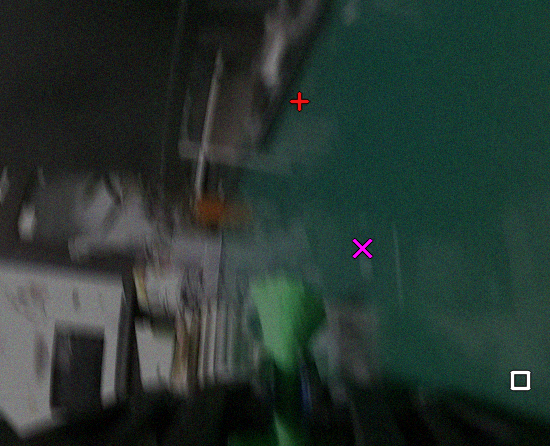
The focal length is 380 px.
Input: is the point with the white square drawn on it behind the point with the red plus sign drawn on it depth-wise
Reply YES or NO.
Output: NO
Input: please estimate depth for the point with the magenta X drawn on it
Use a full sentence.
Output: The point with the magenta X drawn on it is at a depth of 7.9 inches.
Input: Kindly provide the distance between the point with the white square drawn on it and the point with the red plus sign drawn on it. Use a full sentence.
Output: As the crow flies, the point with the white square drawn on it to the point with the red plus sign drawn on it is 12.9 inches.
